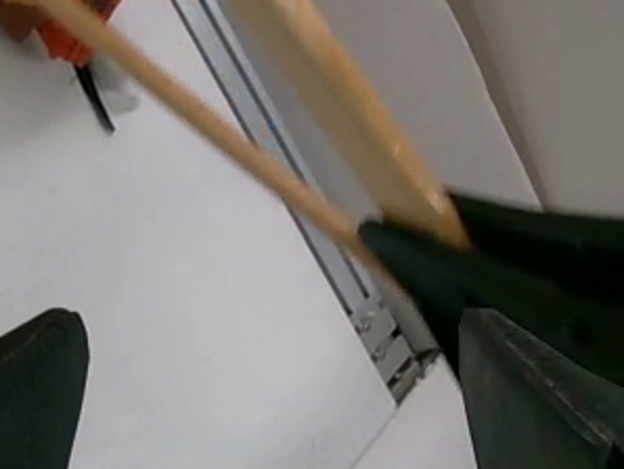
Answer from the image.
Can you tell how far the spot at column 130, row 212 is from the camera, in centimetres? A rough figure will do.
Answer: 57 cm.
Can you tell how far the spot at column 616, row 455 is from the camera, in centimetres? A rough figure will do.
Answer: 8 cm.
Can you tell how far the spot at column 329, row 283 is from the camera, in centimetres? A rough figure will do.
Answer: 69 cm.
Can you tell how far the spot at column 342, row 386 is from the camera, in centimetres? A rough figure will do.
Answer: 67 cm.
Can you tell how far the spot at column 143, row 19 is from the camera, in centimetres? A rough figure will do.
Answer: 61 cm.
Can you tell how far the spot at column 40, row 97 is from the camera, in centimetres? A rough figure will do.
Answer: 54 cm.
